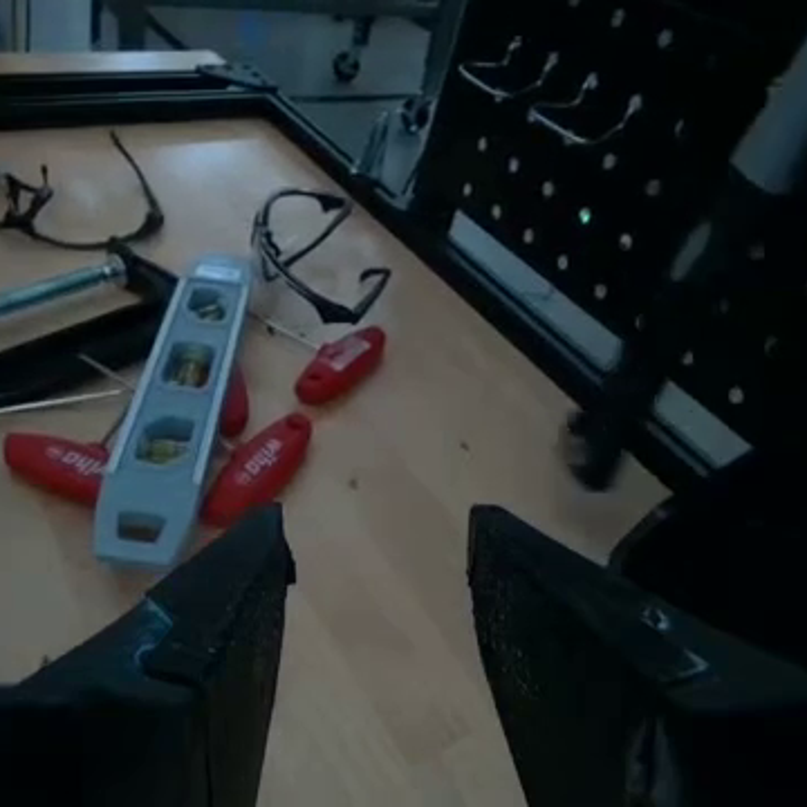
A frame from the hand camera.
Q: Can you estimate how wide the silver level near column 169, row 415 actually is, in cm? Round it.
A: About 4 centimeters across.
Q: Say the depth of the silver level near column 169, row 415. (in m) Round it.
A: Roughly 0.33 meters.
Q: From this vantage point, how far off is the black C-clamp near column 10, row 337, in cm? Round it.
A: 40 centimeters or so.
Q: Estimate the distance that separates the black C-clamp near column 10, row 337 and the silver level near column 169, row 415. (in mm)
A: Best guess: 129 millimeters.
